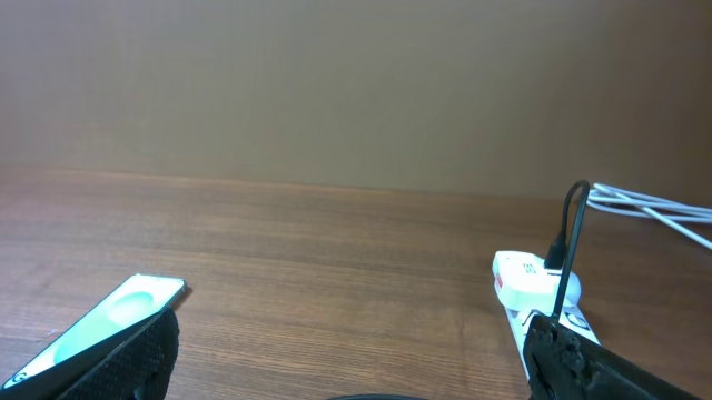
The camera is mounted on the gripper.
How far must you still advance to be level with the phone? About 22.1 cm.
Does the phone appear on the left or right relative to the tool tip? Left.
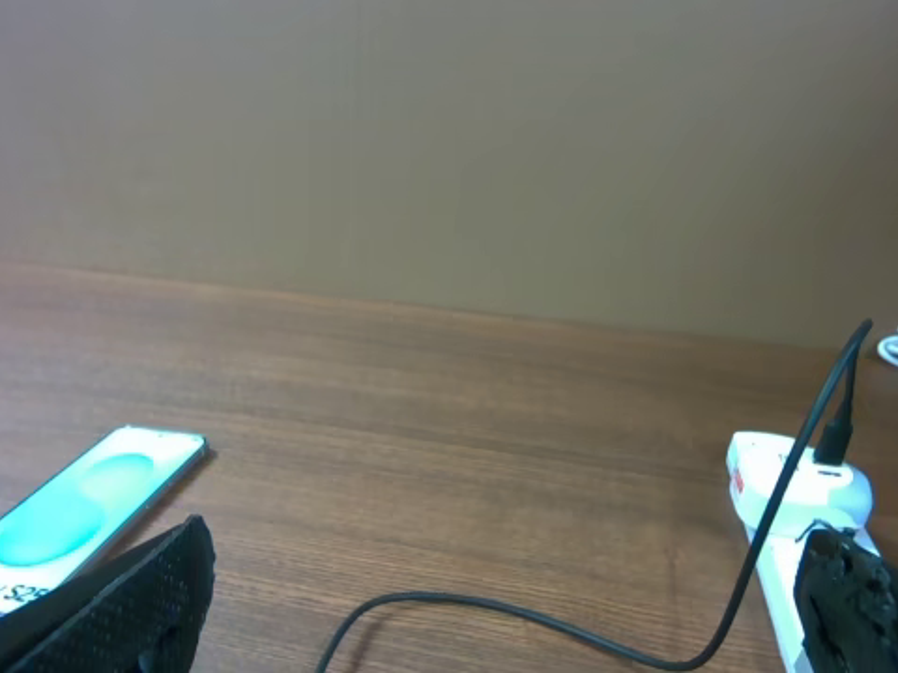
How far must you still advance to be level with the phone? About 17.5 cm.
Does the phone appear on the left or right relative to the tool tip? Left.
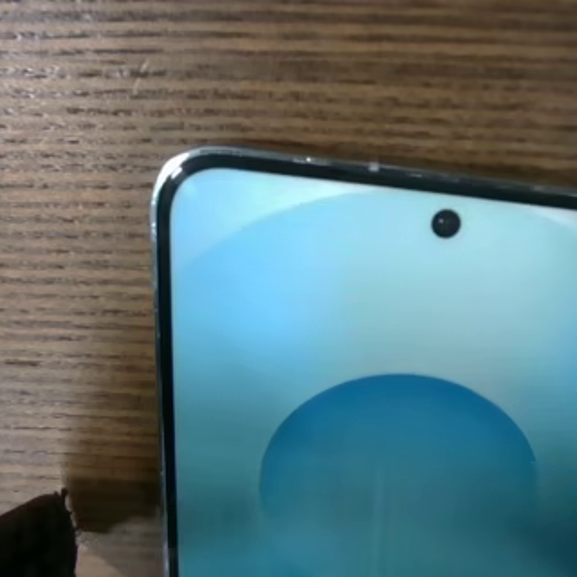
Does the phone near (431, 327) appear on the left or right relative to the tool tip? Right.
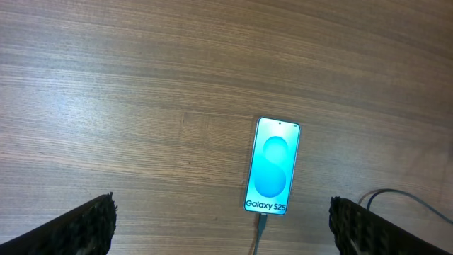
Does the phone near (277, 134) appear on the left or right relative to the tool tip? Right.
